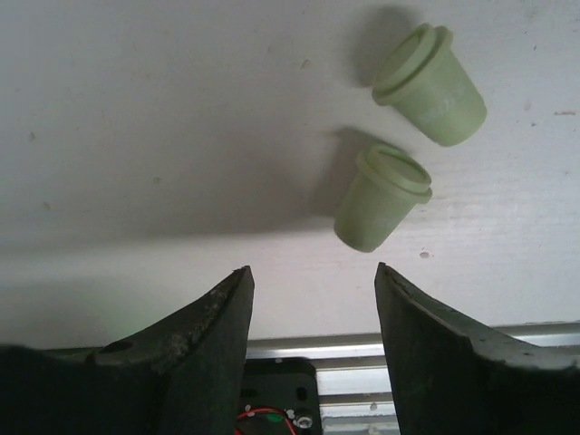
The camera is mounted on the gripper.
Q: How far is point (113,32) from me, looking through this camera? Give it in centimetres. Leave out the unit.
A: 15.8
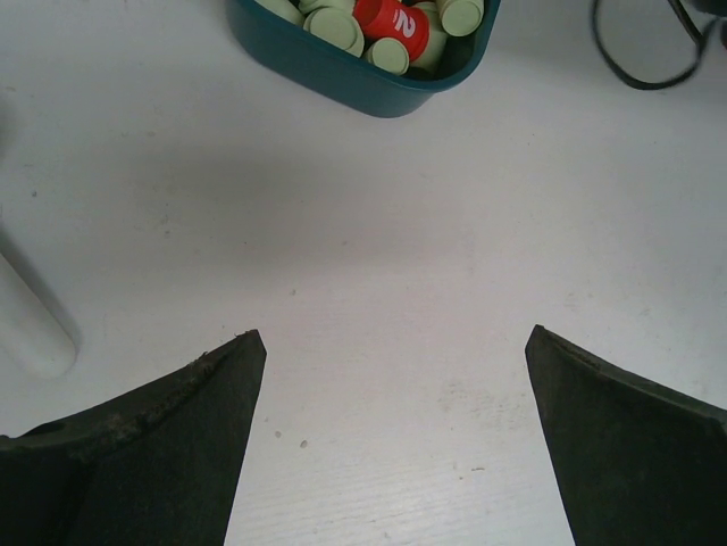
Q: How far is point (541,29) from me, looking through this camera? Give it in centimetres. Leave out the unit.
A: 35.6
